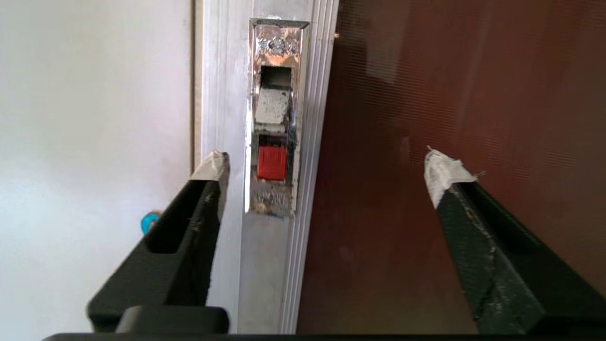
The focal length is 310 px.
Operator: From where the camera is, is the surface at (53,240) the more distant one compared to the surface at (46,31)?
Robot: yes
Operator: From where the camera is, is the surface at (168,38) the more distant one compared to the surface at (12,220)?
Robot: no
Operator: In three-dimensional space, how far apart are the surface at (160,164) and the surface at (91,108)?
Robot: roughly 119 mm
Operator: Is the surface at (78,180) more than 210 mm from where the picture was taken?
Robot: yes
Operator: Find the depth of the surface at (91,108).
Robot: roughly 411 mm
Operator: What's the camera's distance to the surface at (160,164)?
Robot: roughly 422 mm
